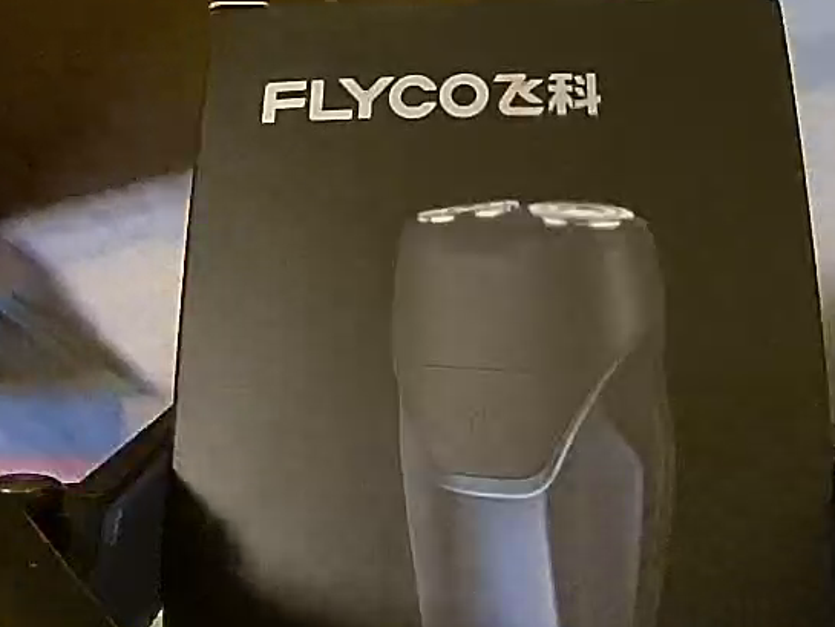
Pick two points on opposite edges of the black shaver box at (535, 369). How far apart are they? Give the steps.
Real size ≈ 7.1 cm
Endpoints: (177, 387), (823, 356)
Size in pixels = √((823 - 177)² + (387 - 356)²) = 647 px
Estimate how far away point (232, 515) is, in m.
0.116
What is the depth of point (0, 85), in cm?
27.5
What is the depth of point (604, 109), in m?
0.134
